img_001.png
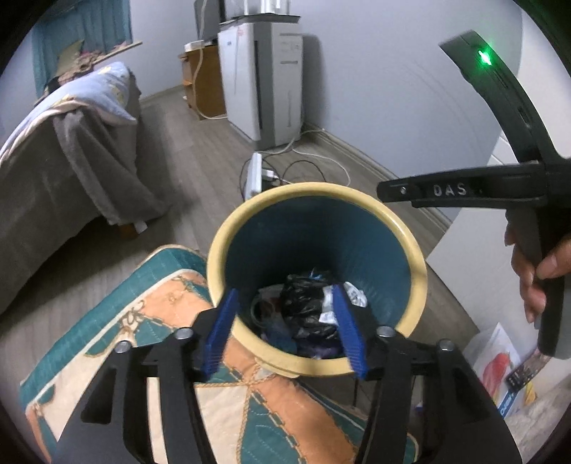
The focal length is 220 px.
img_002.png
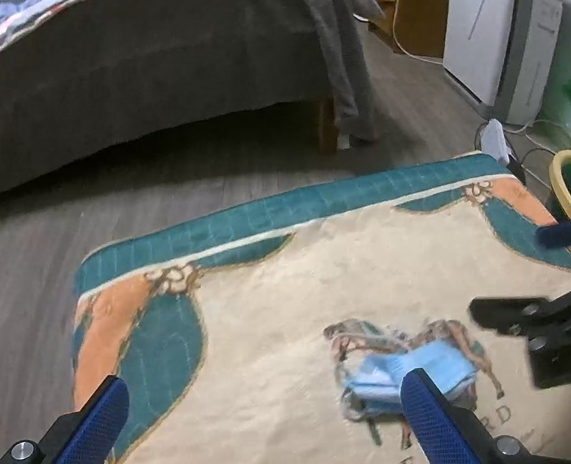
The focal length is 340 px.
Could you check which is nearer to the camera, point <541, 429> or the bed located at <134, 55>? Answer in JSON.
{"answer": "point <541, 429>"}
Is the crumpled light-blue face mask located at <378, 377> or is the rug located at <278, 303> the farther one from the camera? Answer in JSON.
{"answer": "rug"}
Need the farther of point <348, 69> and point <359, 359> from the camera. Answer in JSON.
{"answer": "point <348, 69>"}
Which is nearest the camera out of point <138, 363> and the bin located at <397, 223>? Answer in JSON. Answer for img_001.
{"answer": "point <138, 363>"}
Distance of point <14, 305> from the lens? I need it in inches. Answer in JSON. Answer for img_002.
{"answer_in": 21.7}
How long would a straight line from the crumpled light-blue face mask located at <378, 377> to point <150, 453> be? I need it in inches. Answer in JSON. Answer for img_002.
{"answer_in": 6.5}
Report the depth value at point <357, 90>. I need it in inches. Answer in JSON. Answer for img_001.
{"answer_in": 24.2}
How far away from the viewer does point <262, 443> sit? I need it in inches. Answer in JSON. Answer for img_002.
{"answer_in": 7.5}
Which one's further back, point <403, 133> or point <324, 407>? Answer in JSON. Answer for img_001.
{"answer": "point <403, 133>"}
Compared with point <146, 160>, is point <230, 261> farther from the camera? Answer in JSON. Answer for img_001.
{"answer": false}
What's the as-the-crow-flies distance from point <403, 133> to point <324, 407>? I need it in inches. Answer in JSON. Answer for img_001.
{"answer_in": 27.8}
